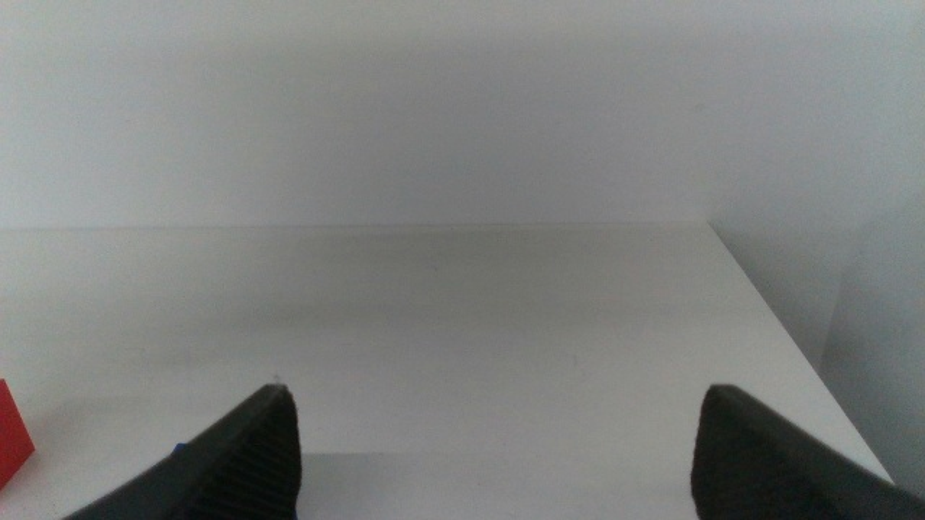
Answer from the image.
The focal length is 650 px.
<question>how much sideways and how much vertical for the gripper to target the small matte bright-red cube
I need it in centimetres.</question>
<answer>left by 25.8, down by 15.6</answer>
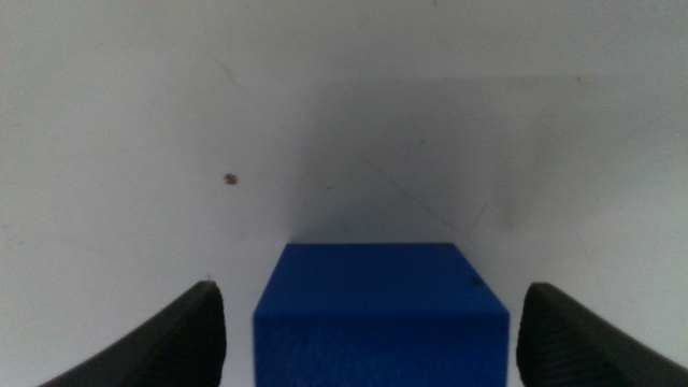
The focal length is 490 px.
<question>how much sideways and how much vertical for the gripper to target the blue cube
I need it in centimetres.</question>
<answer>right by 0.2, up by 0.7</answer>
